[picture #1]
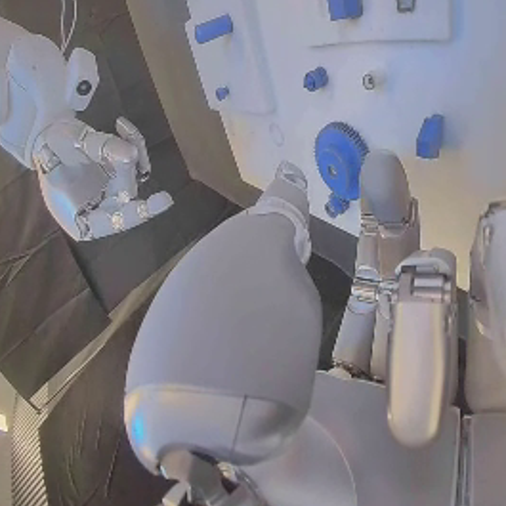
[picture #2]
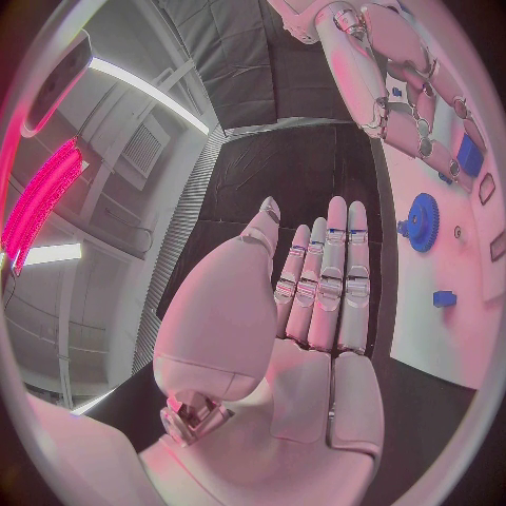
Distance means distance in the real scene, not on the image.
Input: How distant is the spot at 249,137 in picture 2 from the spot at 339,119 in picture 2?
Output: around 33.8 inches
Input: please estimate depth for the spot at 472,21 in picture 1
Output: around 3.0 inches
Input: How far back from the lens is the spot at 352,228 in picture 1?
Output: around 10.1 inches
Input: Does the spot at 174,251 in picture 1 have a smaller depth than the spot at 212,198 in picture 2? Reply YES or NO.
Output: NO
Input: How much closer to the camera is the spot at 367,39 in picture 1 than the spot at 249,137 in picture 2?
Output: 42.1 inches
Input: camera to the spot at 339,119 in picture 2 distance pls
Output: around 36.8 inches
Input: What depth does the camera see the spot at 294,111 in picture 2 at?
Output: around 40.2 inches
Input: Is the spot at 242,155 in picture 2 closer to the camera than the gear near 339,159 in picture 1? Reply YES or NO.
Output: NO
